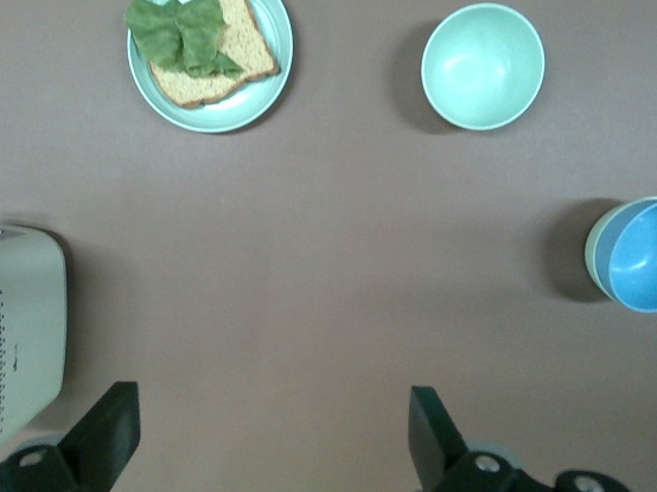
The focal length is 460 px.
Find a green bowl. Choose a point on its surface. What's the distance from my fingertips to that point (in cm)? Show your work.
Where the fingertips would meet: at (274, 411), depth: about 16.4 cm
Green bowl: at (483, 61), depth: about 54.4 cm
Forward = object depth - fingertip depth = 54.4 - 16.4 = 38.0 cm
Right of the fingertips: about 22.4 cm
Down from the fingertips: about -27.2 cm
Total distance = sqrt(forward^2 + right^2 + down^2) = sqrt(38.0^2 + 22.4^2 + (-27.2)^2) = 51.8 cm
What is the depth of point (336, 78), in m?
0.57
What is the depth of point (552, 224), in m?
0.58
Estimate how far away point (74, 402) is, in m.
0.65
